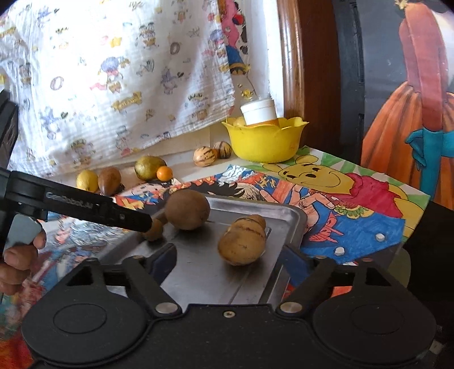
[request] To end up at the large brown fruit at (187, 209), does the striped yellow fruit at (205, 156) have to move farther from the camera or closer to it?
[reply] closer
[request] Check this for me: is the striped yellow fruit at (205, 156) wider than 0.02 m? Write 1 for yes and 0 for no.
[reply] 1
